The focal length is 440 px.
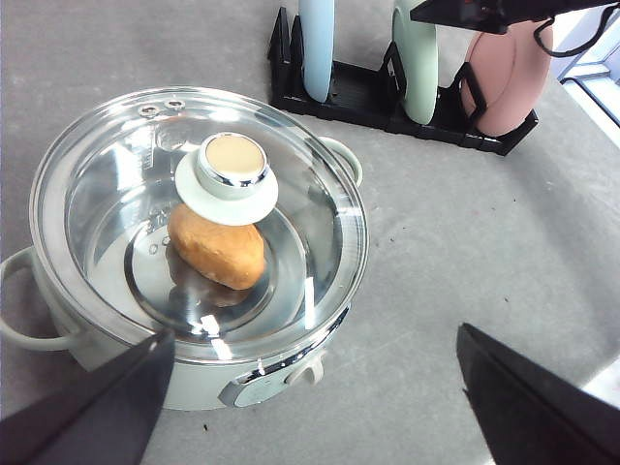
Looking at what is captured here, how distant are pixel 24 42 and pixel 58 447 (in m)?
0.63

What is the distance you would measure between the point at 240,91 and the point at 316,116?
112mm

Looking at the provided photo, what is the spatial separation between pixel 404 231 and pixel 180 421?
1.141 feet

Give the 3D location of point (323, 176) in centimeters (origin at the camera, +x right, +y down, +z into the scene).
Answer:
(0.0, -5.1, 40.6)

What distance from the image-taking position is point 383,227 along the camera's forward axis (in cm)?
57.2

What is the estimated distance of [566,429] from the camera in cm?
7.9

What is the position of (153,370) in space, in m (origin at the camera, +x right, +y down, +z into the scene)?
(-0.042, 0.034, 0.109)

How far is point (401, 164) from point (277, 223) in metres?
0.27

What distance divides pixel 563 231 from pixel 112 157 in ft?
2.12

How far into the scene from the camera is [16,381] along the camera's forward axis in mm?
348

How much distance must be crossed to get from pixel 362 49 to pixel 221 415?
0.65m

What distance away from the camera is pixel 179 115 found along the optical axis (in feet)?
1.23

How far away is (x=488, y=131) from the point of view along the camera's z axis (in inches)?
27.68

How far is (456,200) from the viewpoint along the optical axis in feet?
2.13

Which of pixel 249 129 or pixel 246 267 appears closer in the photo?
pixel 246 267

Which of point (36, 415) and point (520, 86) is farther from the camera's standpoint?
point (520, 86)

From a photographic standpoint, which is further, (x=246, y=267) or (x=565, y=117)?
(x=565, y=117)

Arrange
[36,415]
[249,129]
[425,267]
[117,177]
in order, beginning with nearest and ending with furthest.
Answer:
[36,415], [117,177], [249,129], [425,267]

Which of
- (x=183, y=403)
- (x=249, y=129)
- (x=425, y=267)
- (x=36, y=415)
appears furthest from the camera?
(x=425, y=267)

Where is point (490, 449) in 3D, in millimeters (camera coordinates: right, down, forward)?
(41, 53, 108)

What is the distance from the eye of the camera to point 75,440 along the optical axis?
3.15 inches

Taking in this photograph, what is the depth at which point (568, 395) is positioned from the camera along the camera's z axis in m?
0.09

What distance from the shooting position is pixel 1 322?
26.0 cm
